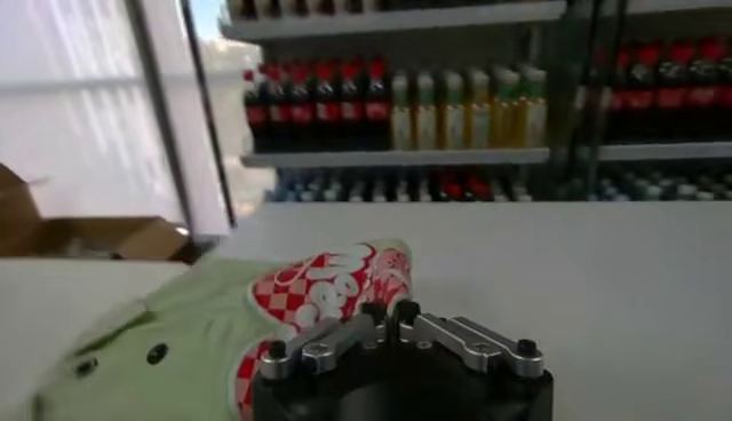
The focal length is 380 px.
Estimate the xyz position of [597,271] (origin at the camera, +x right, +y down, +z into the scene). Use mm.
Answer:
(245, 58, 397)

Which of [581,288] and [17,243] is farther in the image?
[17,243]

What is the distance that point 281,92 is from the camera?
105.9 cm

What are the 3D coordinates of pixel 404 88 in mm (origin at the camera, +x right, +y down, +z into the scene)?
(103, -346, 1023)

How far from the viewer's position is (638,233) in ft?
1.50

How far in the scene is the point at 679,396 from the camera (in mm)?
263

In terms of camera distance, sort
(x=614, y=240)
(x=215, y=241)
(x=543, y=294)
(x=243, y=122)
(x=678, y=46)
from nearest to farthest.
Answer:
(x=543, y=294), (x=614, y=240), (x=678, y=46), (x=243, y=122), (x=215, y=241)

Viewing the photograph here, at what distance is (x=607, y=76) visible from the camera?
0.85 m

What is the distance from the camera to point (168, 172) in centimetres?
193.4

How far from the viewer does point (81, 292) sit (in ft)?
1.36

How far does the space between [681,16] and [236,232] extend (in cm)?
144.4

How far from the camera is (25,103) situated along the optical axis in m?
1.86

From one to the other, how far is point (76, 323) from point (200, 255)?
186.3 centimetres

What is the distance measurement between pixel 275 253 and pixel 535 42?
1.16 m

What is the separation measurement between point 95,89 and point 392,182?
1.56m

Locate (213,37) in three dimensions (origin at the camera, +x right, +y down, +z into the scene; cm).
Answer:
(-63.5, -74.3, 155.5)

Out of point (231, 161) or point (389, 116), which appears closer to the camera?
point (389, 116)

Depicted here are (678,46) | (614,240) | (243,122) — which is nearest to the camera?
(614,240)

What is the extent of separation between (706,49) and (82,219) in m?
2.67

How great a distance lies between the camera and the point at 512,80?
991 mm

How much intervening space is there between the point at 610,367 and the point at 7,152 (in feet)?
8.98

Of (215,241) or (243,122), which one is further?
(215,241)

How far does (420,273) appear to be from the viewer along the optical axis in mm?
415
